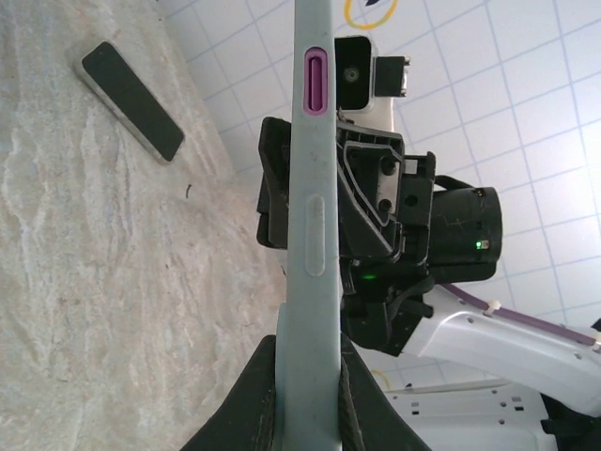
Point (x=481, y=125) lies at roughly twenty-three inches from the camera.
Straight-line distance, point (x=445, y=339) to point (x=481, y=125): sixteen inches.
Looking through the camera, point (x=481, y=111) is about twenty-two inches away.
